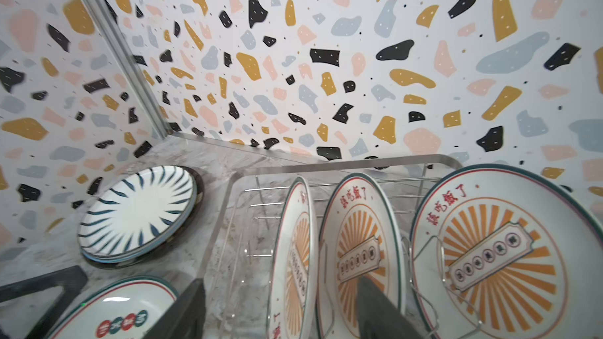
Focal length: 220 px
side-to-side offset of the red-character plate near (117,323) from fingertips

Best guess: 21.8 centimetres to the left.

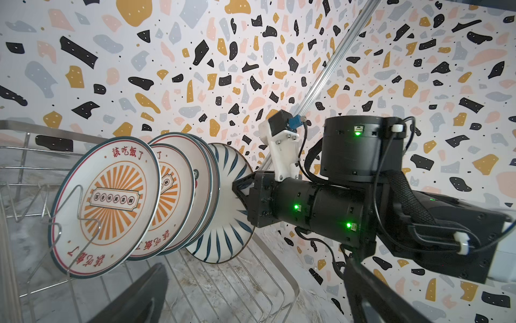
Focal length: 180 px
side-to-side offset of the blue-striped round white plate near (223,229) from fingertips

Best guess: 5.2 centimetres to the left.

